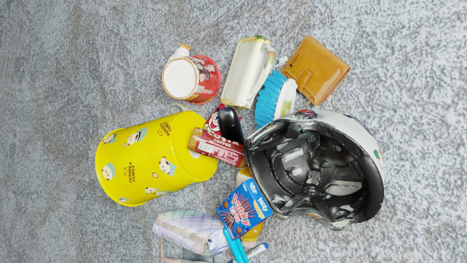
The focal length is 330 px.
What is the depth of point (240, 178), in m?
0.751
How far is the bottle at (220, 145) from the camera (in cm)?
79.7
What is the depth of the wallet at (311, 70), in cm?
73.4
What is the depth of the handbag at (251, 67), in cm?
74.9
